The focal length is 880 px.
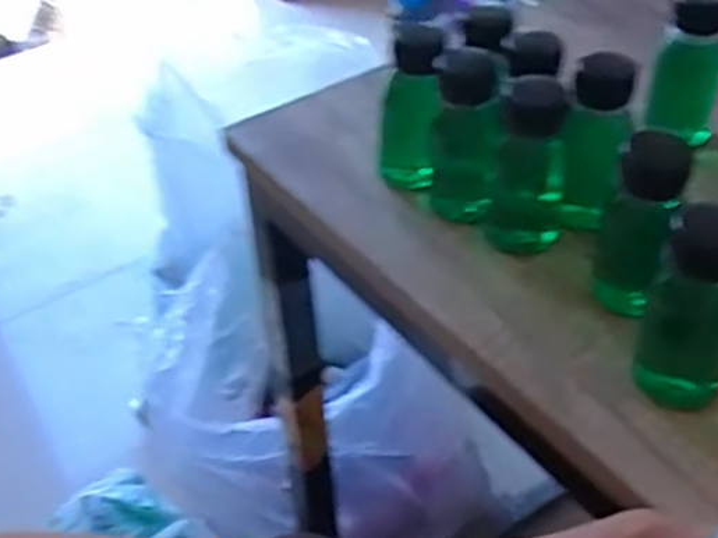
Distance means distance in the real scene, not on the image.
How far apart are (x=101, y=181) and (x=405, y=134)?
1.249 m

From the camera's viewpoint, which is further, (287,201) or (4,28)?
(4,28)

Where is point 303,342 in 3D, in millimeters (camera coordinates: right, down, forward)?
(-44, 58, 697)

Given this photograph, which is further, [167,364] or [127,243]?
[127,243]

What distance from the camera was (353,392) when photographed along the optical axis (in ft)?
2.846

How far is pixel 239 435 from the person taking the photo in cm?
83.1

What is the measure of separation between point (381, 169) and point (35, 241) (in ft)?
4.208

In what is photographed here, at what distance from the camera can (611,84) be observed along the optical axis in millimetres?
442

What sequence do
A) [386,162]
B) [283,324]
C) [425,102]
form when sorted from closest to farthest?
[425,102] < [386,162] < [283,324]

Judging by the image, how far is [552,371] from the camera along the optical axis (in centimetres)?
42.0

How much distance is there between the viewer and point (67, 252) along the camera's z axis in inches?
64.13

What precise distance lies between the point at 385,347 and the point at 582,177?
1.386 feet

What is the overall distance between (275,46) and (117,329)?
0.633m

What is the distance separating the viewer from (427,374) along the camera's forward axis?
921mm

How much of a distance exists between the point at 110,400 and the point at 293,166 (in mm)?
1124

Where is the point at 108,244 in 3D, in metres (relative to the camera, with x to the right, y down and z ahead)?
(-0.457, -0.044, 1.606)

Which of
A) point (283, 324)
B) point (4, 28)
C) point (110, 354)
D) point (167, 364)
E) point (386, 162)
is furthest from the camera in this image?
point (4, 28)

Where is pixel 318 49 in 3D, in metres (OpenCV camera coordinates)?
(-0.052, -0.282, 1.135)

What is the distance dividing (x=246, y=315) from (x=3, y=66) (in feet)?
4.955

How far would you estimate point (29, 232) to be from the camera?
1671mm

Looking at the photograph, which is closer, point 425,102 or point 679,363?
point 679,363

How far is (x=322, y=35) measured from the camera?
1.126 meters

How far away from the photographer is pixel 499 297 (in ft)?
1.484
